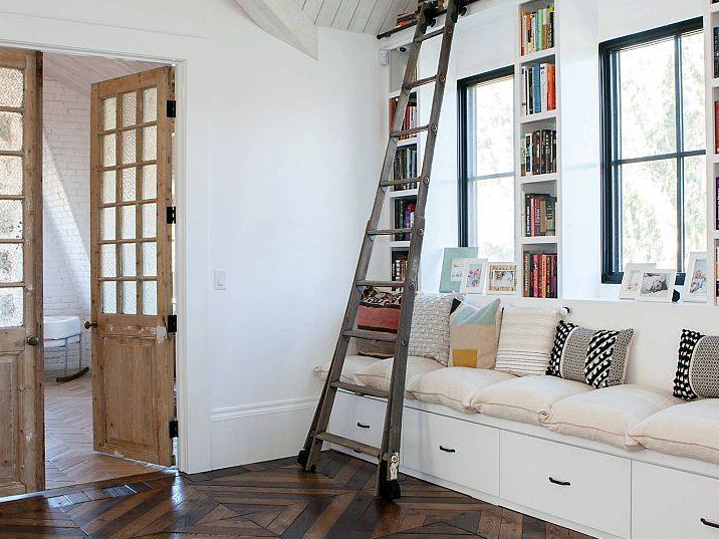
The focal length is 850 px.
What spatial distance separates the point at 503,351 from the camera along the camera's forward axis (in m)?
4.42

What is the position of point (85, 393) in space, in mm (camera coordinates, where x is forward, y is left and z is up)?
(7731, 2418, -1103)

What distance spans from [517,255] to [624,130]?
91 cm

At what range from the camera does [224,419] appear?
5009 millimetres

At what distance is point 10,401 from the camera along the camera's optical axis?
4.55 m

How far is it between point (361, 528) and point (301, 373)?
5.45ft

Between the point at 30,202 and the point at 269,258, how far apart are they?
136cm

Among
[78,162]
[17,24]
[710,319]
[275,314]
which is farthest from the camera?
[78,162]

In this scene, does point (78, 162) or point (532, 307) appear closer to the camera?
point (532, 307)

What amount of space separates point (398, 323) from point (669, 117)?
1.87 m

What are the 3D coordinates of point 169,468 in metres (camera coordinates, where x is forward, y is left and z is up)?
(4.98, 1.09, -1.14)

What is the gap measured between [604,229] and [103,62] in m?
4.73

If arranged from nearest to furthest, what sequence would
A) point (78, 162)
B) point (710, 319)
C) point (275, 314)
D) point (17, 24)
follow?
point (710, 319) → point (17, 24) → point (275, 314) → point (78, 162)

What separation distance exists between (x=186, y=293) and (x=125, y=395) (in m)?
0.81

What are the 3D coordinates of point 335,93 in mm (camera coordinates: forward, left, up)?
(5470, 149, 1138)

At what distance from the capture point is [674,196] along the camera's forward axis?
4.32 m

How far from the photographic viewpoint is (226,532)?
3.82 metres

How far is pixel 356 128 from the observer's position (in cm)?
557

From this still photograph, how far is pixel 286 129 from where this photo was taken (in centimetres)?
526

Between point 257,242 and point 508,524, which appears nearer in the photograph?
point 508,524

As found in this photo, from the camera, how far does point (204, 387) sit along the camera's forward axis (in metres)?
4.93

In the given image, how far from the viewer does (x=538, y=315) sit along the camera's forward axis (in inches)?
172

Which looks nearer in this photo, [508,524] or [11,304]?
[508,524]
